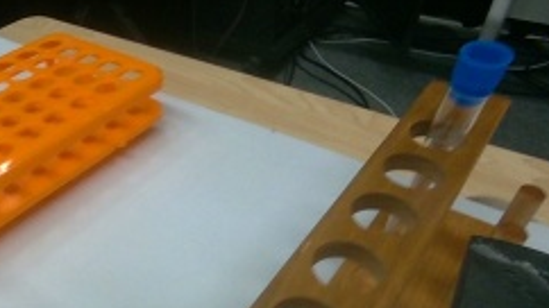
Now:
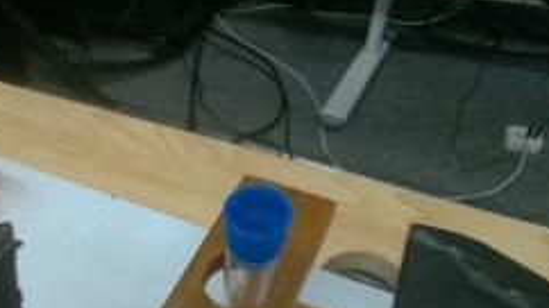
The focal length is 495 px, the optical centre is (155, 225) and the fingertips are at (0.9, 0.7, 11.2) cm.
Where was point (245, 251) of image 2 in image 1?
[470, 80]
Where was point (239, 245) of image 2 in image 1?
[466, 75]
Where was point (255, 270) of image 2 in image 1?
[467, 105]
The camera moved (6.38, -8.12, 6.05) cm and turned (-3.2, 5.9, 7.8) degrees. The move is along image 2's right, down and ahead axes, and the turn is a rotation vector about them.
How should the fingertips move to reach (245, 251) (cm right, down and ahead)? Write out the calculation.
In image 1: (470, 80)
Lens distortion: small
Without the rotation = (470, 80) rotated by (3.2, -5.9, -7.8) degrees = (385, 22)
Parallax in y = 22 - 251 = -229 px
Pixels from centre = 22 - 225 = -203 px
Depth = (focal length * move down - pixels from centre * move ahead) / parallax = (495 * (-8.12) - (-203) * 6.05) / (-229) = (-4019.4 - (-1228.15)) / (-229) = -2791.25 / (-229) = 12.2 cm
Right of the camera = (x - centre x) * depth / focal length = (245 - 155) * 12.2 / 495 = 2.2 cm
Down from the camera = (y - centre y) * depth / focal length = (251 - 225) * 12.2 / 495 = 0.6 cm
From the fingertips = (right, down, depth) - fingertips = (2.2, 0.6, 12.2) - (0.9, 0.7, 11.2) = (1.3, -0.1, 1.0) cm
Would the fingertips close on that exact spot? maybe
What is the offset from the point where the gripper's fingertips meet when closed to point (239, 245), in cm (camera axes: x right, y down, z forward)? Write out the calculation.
In image 1: (466, 75)
Lens distortion: small
Without the rotation = (466, 75) rotated by (3.2, -5.9, -7.8) degrees = (381, 17)
Parallax in y = 17 - 245 = -228 px
Pixels from centre = 17 - 225 = -208 px
Depth = (focal length * move down - pixels from centre * move ahead) / parallax = (495 * (-8.12) - (-208) * 6.05) / (-228) = (-4019.4 - (-1258.4)) / (-228) = -2761 / (-228) = 12.1 cm
Right of the camera = (x - centre x) * depth / focal length = (239 - 155) * 12.1 / 495 = 2.1 cm
Down from the camera = (y - centre y) * depth / focal length = (245 - 225) * 12.1 / 495 = 0.5 cm
From the fingertips = (right, down, depth) - fingertips = (2.1, 0.5, 12.1) - (0.9, 0.7, 11.2) = (1.2, -0.2, 0.9) cm
Would the fingertips close on that exact spot? maybe
